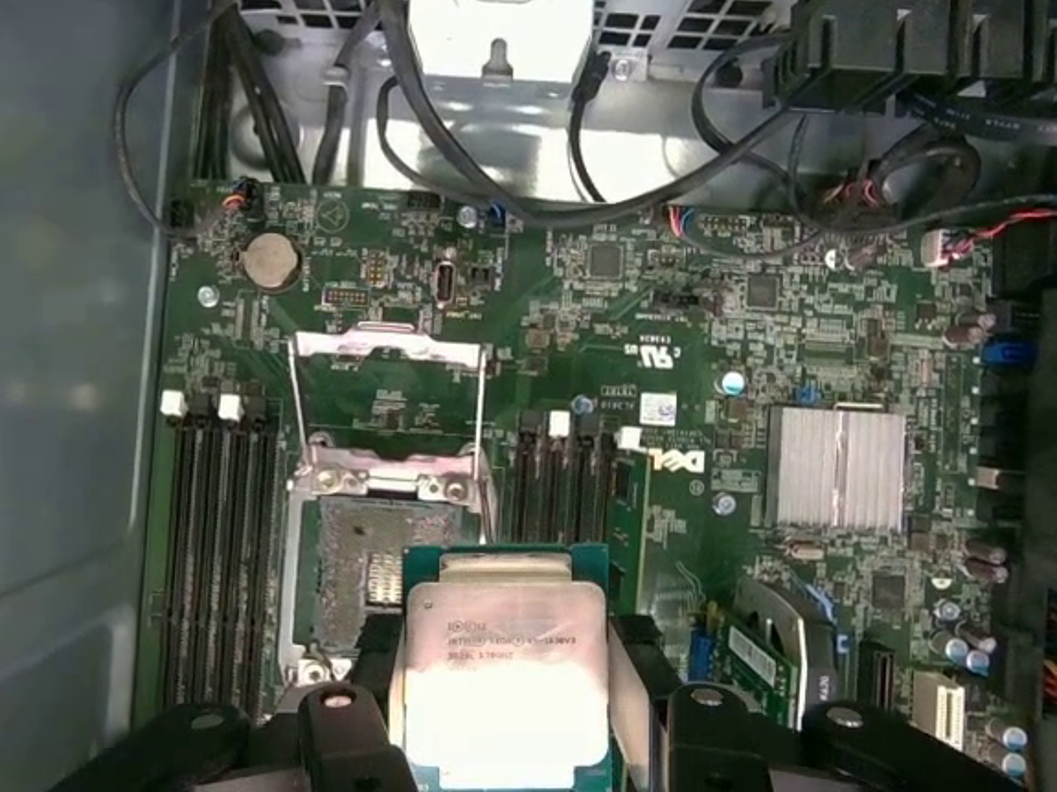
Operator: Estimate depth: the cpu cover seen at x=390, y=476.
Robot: 26.2 cm
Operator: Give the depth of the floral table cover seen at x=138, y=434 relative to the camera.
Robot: I don't see any floral table cover in this image.
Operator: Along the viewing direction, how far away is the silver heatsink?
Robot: 25.4 cm
